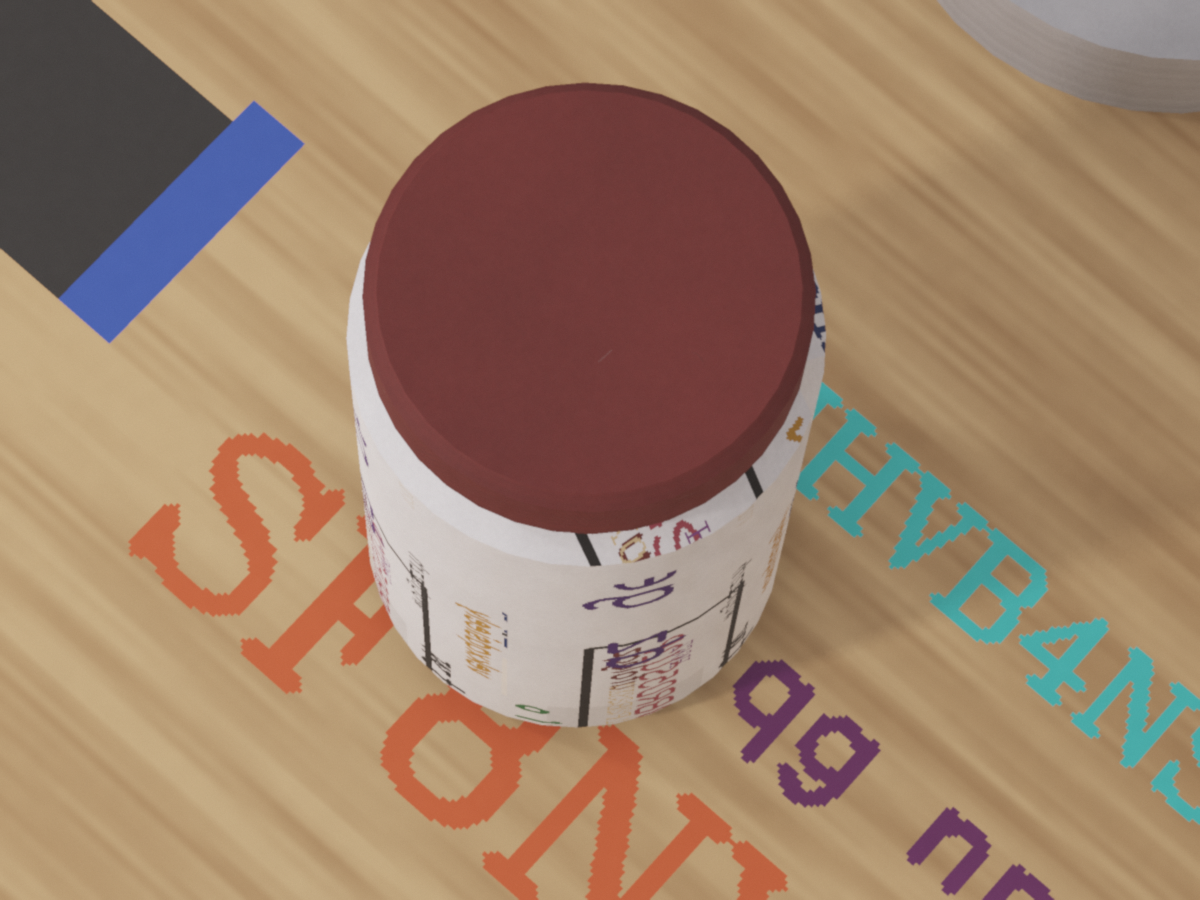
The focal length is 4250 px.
Could you tell me whether the jar at (582, 399) would fit into a gap 5 centimeters wide? Return JSON. Answer: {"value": false}
What's the depth to the jar at (582, 399)? Answer in centimetres. Return JSON. Answer: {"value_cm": 58.1}
